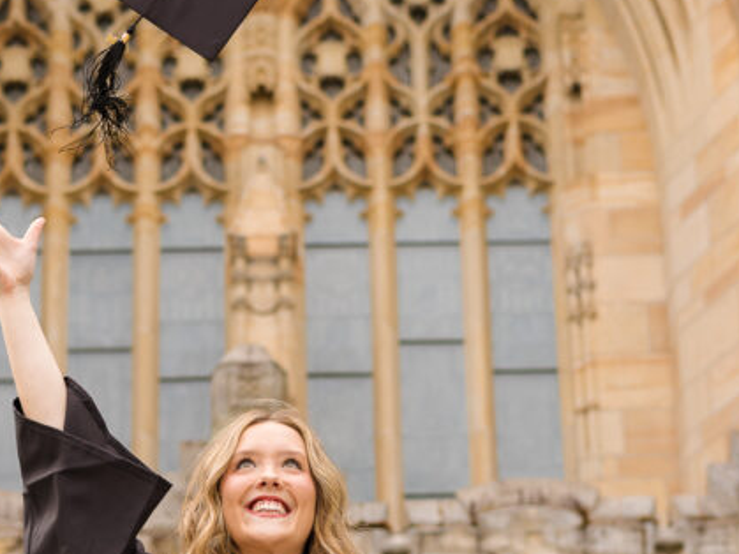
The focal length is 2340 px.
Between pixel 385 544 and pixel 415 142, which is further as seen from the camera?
pixel 415 142

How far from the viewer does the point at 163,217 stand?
580 inches

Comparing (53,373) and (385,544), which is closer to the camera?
(53,373)

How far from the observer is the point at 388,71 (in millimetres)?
15167

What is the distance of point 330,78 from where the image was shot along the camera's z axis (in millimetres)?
15204

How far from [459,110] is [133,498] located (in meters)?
11.6

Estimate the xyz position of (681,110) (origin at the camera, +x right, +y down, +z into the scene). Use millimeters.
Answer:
(1880, -1004, 14217)

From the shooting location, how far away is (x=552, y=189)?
581 inches

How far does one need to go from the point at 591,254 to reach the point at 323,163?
1823 millimetres

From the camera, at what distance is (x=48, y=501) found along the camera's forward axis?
351cm

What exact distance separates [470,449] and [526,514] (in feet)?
8.69

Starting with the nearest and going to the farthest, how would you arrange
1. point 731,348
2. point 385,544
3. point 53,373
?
point 53,373, point 385,544, point 731,348

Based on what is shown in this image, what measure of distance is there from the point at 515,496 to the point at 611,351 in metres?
2.86

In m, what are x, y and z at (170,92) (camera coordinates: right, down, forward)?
(-1.28, -1.19, 15.04)

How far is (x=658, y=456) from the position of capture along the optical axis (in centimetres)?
1373

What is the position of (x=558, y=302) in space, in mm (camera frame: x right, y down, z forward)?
(1156, 158, 14399)

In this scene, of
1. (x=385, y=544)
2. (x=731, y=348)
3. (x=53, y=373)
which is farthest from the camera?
(x=731, y=348)

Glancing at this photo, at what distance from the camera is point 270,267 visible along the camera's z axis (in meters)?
14.2

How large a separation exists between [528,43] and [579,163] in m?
0.99

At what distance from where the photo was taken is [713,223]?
1368 cm

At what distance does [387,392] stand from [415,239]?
3.74 feet

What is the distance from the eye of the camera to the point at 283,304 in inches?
555
